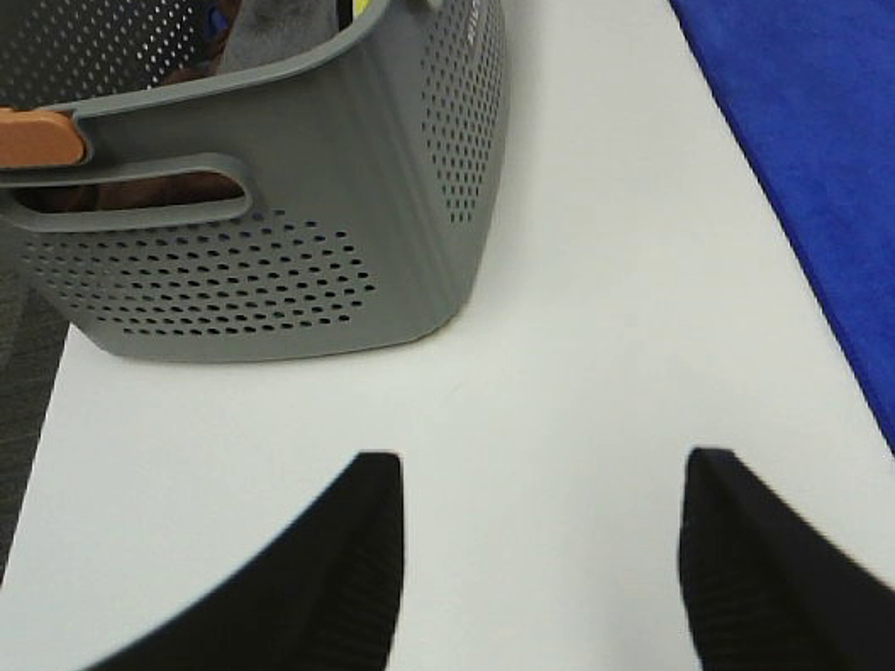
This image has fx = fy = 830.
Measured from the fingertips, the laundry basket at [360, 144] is 26.6 cm away.
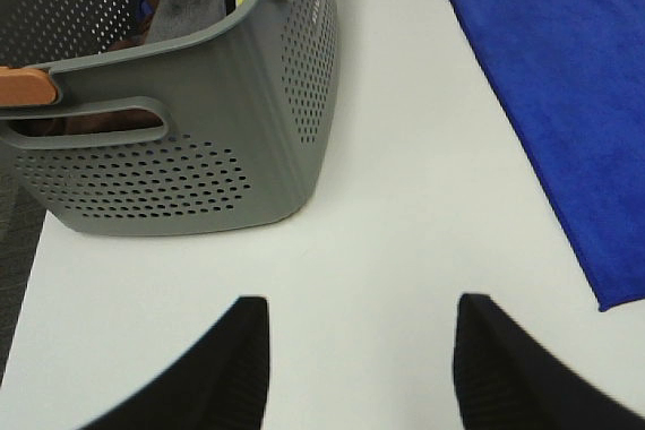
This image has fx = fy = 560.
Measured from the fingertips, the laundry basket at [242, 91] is 26.7 cm away.
